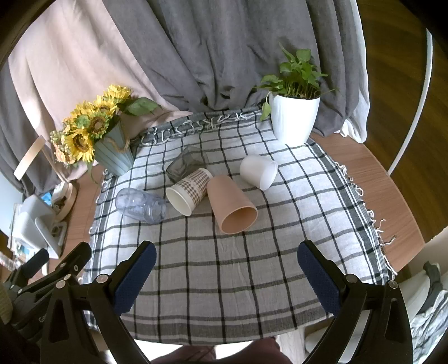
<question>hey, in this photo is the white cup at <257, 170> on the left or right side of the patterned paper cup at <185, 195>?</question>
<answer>right</answer>
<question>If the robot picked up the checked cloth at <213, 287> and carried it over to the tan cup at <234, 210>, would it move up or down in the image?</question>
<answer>up</answer>
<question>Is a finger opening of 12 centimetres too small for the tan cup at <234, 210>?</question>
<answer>no</answer>
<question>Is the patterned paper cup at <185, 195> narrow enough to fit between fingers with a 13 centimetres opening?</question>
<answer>yes</answer>
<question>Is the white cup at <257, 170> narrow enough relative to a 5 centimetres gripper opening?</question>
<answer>no</answer>
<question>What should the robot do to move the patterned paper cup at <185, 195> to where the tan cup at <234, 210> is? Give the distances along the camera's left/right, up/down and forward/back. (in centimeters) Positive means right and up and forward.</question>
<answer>9.1, -2.4, -4.4</answer>
